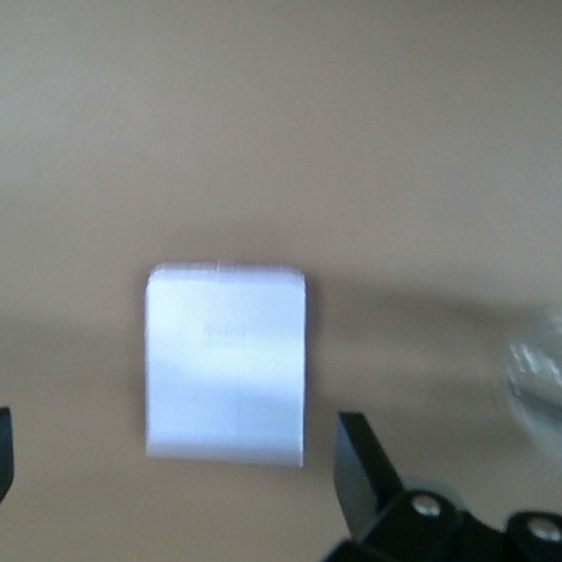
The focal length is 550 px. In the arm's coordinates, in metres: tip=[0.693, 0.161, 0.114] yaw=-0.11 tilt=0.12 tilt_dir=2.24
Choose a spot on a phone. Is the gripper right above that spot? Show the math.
Phone: at (225, 364)
Going straight down, the gripper lands at: (209, 341)
Error right in the picture ≈ 0.007 m
Error up in the picture ≈ -0.011 m
Picture right, in the arm's axes = (cos(yaw), sin(yaw)) = (cos(-0.11), sin(-0.11)) = (0.994, -0.110)
Picture up, in the arm's axes = (-sin(yaw), cos(yaw)) = (0.110, 0.994)
Move = error right × picture right + error up × picture up = 0.007 × (0.994, -0.110) + (-0.011) × (0.110, 0.994) = (0.006, -0.012) m
Target = tip + move = (0.693, 0.161) + (0.006, -0.012) = (0.699, 0.149) m
Distance to move = √(0.006² + (-0.012)²) = 0.013 m
Lined up (within 0.02 m)? 0.013 < 0.02, so yes
